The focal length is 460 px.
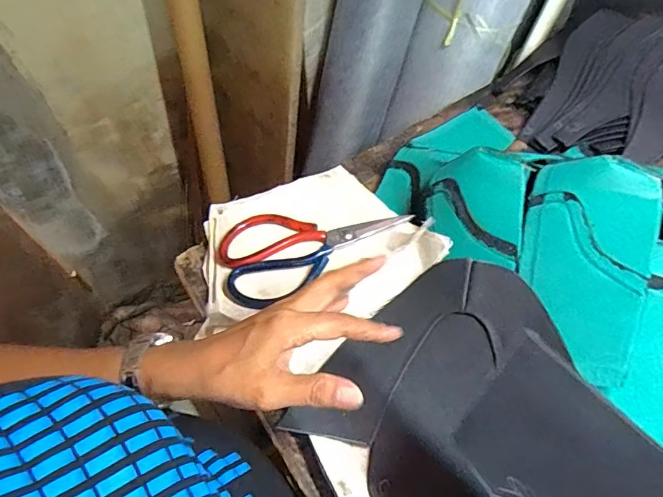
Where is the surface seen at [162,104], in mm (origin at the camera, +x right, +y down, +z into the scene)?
(-350, -297, 920)

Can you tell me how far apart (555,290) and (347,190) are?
0.229m

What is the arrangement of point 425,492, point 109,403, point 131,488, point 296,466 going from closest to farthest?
1. point 131,488
2. point 109,403
3. point 425,492
4. point 296,466

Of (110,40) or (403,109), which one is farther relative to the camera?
(110,40)

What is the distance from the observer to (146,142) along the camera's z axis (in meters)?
0.959

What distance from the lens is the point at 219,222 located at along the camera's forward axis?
46.7 cm

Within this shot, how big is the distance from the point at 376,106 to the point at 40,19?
54.1 cm

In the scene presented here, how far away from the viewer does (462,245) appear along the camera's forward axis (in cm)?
40.6

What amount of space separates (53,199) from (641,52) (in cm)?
101.8

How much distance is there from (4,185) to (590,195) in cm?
95.3

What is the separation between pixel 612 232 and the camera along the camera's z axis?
347 millimetres

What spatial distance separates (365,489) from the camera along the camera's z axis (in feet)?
1.115

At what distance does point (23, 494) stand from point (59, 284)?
38.42 inches

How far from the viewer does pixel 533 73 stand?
0.589 m

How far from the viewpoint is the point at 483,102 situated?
0.603 meters

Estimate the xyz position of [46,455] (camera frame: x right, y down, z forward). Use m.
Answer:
(-0.132, 0.096, 0.203)

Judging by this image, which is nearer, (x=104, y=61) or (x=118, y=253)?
(x=104, y=61)

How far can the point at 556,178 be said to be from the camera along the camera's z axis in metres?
0.383

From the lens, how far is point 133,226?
3.635ft

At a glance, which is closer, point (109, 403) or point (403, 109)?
point (109, 403)

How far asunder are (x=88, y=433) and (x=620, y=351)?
32.8cm

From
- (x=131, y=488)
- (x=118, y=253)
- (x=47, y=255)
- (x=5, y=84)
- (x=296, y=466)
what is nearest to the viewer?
(x=131, y=488)

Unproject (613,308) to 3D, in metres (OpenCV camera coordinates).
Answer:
(0.193, 0.042, 0.327)
